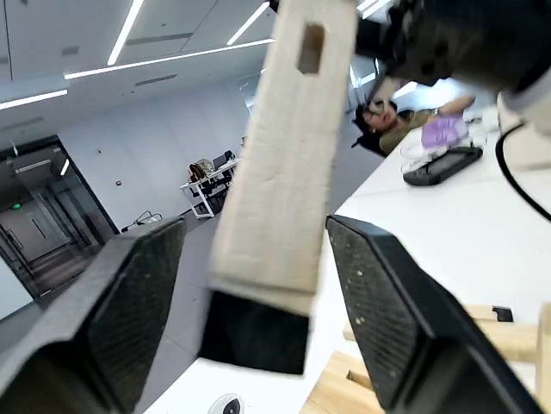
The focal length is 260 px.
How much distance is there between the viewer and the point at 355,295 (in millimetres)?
79

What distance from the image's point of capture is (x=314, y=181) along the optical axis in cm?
10.2

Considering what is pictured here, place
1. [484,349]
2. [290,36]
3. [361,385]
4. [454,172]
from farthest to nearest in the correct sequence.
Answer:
[454,172] → [361,385] → [290,36] → [484,349]

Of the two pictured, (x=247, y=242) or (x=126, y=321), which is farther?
(x=247, y=242)

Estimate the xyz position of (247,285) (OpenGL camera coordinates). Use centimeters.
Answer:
(-0.9, -2.4, -9.0)

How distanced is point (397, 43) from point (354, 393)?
29.9 cm

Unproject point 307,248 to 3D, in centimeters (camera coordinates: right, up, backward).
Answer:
(1.3, -1.2, -9.5)

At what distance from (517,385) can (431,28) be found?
0.18 metres

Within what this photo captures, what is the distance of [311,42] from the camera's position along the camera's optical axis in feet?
0.39

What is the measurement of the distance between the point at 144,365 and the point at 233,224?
0.05 meters

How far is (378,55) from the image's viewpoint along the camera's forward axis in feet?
0.56

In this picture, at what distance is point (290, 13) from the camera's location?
11.4 cm

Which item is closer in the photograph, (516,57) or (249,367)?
(249,367)

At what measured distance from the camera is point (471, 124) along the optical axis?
87.4 centimetres

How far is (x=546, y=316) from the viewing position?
245 mm

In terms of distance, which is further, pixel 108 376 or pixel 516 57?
pixel 516 57

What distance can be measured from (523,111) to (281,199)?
20.2 cm

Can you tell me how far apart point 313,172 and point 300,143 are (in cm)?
1.3

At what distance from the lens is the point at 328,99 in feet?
0.36

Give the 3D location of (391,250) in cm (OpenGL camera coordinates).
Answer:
(3.1, -0.9, -6.7)

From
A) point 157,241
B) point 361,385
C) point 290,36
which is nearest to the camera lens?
point 157,241

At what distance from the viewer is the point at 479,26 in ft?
0.47

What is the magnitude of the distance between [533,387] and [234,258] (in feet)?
1.06
